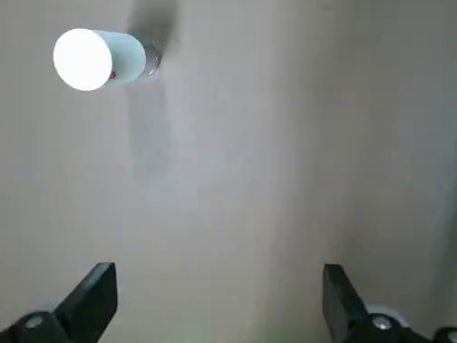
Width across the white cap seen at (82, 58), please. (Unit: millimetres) 59 millimetres.
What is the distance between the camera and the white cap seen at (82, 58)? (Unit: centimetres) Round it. 34 centimetres.
